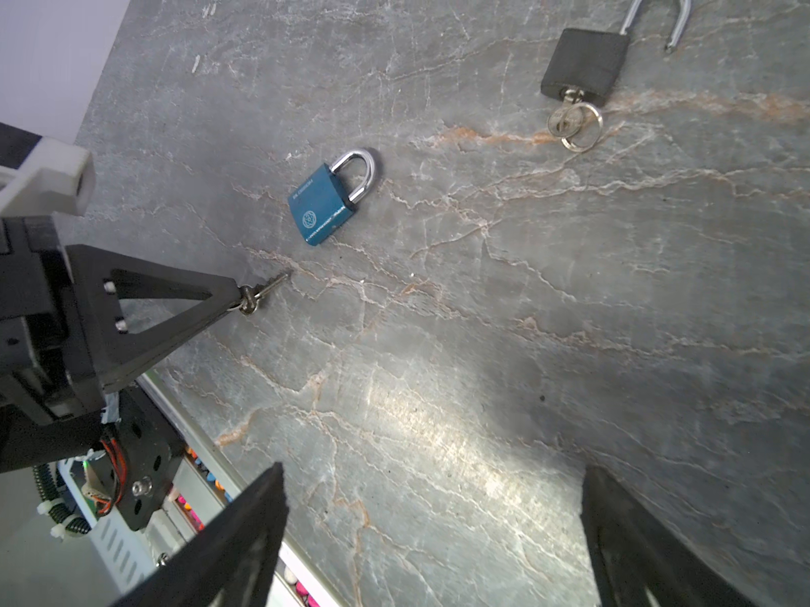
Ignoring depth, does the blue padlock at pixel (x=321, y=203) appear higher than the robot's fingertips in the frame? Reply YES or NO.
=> YES
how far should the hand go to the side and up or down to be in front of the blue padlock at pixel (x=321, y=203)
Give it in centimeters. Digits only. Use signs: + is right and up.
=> [-6.6, +3.8]
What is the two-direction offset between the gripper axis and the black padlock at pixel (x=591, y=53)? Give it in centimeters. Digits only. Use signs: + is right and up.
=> [+7.8, +10.9]
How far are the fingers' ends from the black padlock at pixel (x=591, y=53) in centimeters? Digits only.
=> 18.7
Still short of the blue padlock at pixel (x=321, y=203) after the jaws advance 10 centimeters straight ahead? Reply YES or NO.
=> YES
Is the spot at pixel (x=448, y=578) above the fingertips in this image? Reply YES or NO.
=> NO
